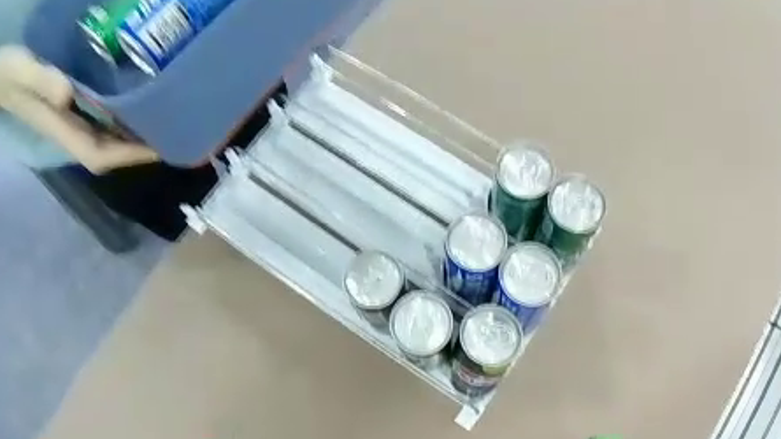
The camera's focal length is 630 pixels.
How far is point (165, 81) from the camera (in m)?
0.371
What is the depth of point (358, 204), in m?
0.678
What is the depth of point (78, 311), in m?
1.590
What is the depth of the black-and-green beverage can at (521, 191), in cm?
54.2
